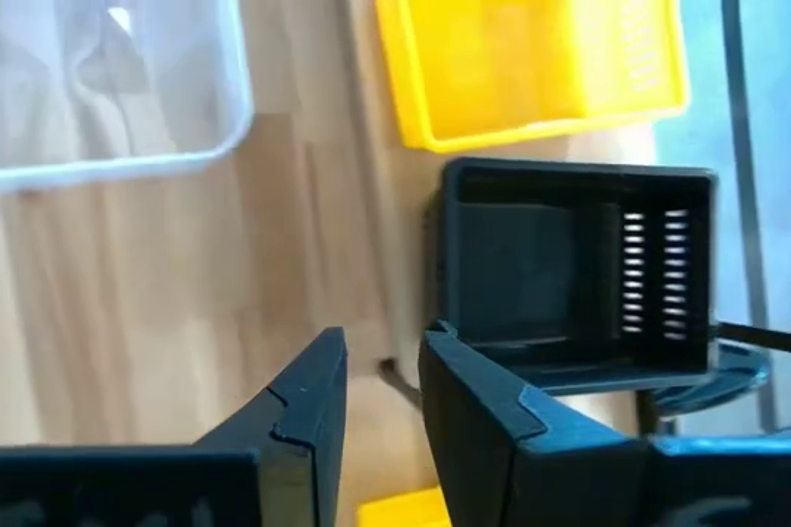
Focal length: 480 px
Input: How far past the fingertips, in the pointing direction, is the black basket at [573, 242], in cm? Return JSON.
Output: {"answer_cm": 19.7}
Input: Along the approach direction, how far is the yellow basket at [517, 70] past the fingertips, in cm? Return JSON.
Output: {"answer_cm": 24.5}
Input: Move the end effector until it points at the yellow basket at [517, 70] — how far in each direction, sideways and vertical, in cm? Return JSON. Positive means right and down.
Output: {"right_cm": 10.8, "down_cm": -6.7}
